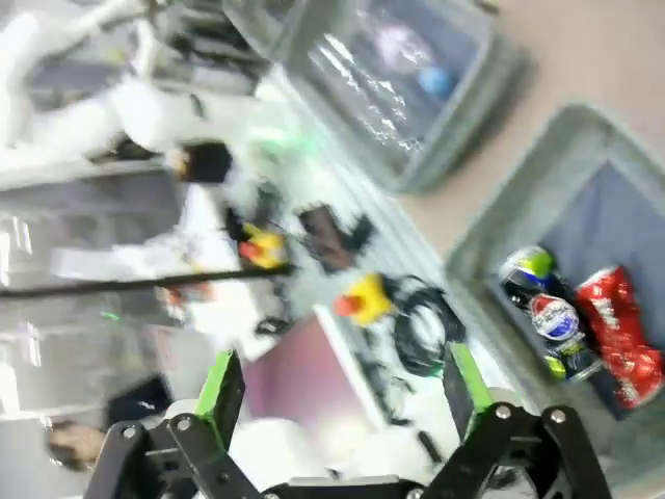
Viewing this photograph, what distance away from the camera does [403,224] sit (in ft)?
2.219

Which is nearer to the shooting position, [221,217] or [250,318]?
[250,318]

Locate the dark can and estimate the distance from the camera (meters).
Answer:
(540, 301), 0.300 meters

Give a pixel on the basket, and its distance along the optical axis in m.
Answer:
[488, 234], 0.360 m

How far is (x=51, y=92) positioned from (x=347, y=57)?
16.318ft

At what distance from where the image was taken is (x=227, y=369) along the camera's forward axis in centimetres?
12.4

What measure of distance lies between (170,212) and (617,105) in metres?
3.621

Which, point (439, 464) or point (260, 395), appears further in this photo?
point (260, 395)

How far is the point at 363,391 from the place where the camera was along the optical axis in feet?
2.413

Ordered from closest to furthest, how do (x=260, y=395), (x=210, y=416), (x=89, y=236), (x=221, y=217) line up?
1. (x=210, y=416)
2. (x=260, y=395)
3. (x=221, y=217)
4. (x=89, y=236)

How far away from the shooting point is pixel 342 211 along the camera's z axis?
799mm

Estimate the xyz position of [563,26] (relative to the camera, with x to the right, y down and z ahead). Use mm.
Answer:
(240, -240, 287)

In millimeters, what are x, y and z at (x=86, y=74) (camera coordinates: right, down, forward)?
(-3274, -2436, 3843)

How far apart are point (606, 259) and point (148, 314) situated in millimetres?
3077

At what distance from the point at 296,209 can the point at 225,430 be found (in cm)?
82.4

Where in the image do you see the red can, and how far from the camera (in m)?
[622,335], 0.259 m

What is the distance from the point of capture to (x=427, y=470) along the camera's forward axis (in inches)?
17.20

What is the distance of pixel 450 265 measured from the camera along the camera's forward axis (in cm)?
35.3

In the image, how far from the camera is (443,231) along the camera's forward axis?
1.456ft

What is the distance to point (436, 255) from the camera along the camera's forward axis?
1.488 feet
